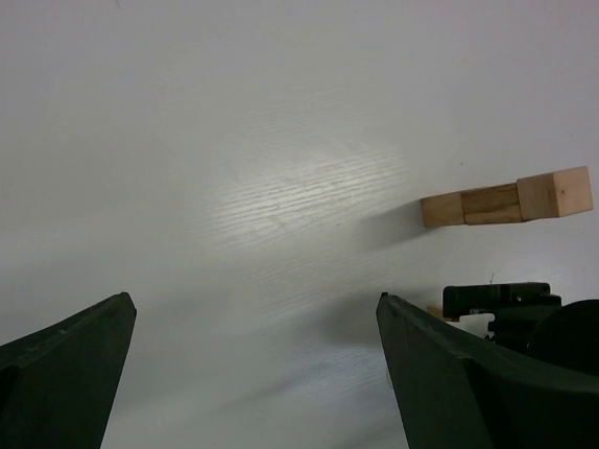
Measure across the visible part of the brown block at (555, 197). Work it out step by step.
Real span ≈ 2.9 cm
Edges: (551, 172), (559, 216)
Span in pixels = sqrt((559 - 551)^2 + (216 - 172)^2) = 45 px
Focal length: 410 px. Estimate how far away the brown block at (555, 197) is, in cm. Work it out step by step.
Distance from the camera = focal length * real span / span in pixels = 410 * 2.9 / 45 = 26.4 cm
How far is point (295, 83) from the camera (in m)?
0.373
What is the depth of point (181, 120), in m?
0.350
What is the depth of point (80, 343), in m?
0.110
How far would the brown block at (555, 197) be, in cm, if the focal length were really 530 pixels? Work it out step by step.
Distance from the camera = focal length * real span / span in pixels = 530 * 2.9 / 45 = 34.2 cm
